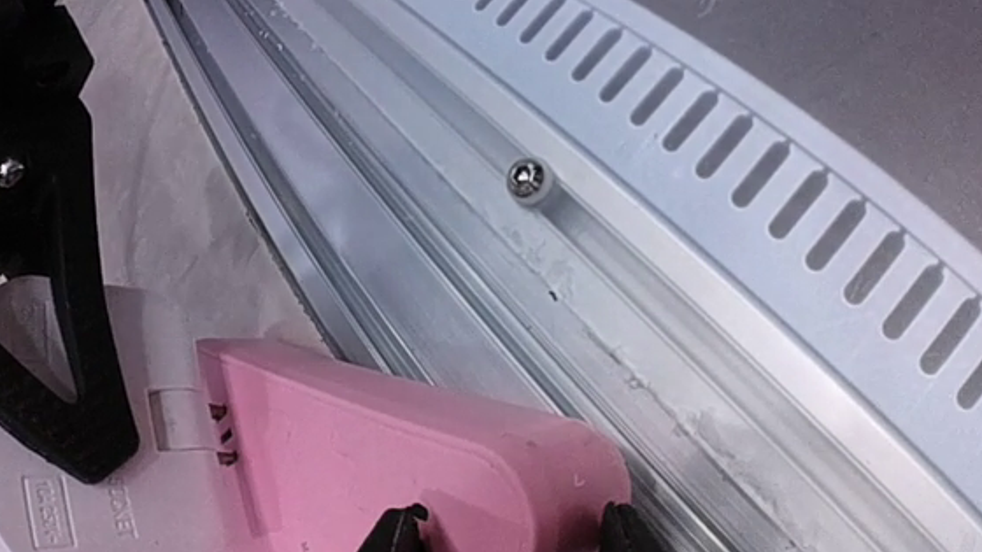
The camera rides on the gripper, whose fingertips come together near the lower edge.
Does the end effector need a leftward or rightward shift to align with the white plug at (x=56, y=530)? Left, I think.
